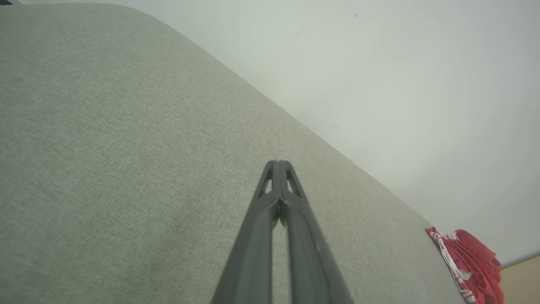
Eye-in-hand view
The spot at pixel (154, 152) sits 7.5 inches from the camera.
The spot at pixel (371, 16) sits 19.6 inches from the camera.
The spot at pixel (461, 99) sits 23.0 inches from the camera.
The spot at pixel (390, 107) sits 24.4 inches from the camera.
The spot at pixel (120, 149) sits 6.8 inches from the camera.
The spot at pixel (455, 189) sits 30.1 inches from the camera.
